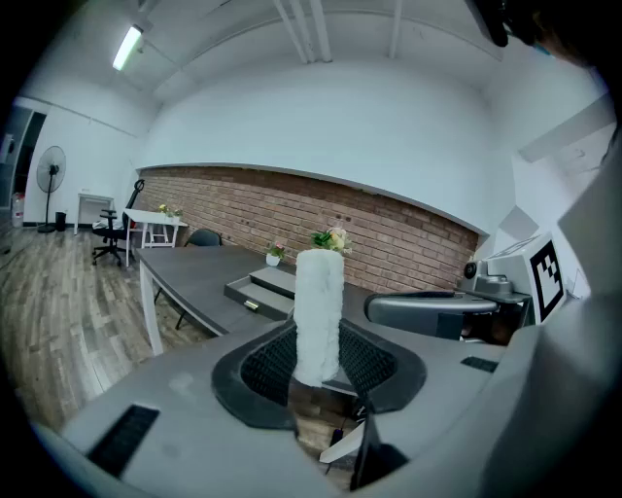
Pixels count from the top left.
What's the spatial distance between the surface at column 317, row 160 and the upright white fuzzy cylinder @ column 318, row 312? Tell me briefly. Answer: Straight line: 106.0 cm.
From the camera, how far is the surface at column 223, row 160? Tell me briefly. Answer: Around 109.7 cm.
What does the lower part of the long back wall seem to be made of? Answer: It seems to be made of brick.
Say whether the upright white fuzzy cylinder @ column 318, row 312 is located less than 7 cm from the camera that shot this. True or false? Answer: false
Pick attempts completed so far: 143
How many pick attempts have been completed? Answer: 143 pick attempts
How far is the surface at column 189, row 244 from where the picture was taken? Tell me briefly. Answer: Estimated at 123.8 cm.
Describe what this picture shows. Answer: A wide fisheye view of a room with a long dark table, potted flowers, a standing fan and office furniture, with a white fuzzy cylinder upright in the middle foreground by the gripper.
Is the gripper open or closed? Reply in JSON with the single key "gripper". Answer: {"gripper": "closed around an object"}
